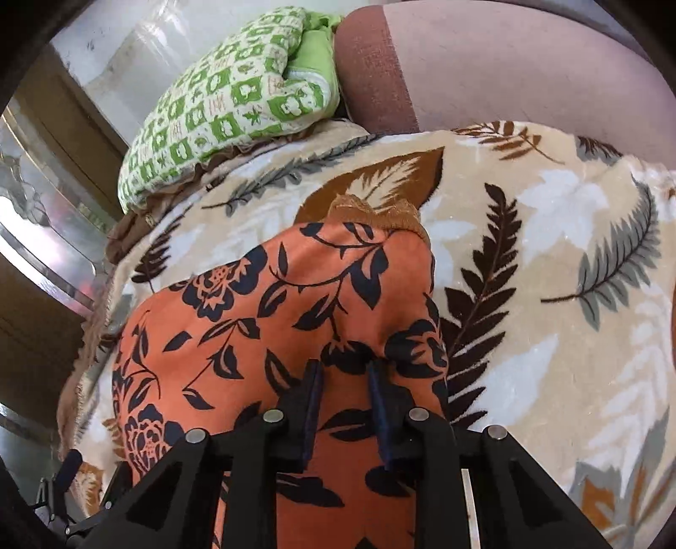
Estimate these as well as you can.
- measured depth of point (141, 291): 0.285 metres
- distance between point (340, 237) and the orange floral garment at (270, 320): 0.057 metres
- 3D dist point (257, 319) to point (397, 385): 0.082 metres
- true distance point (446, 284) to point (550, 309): 0.076 metres
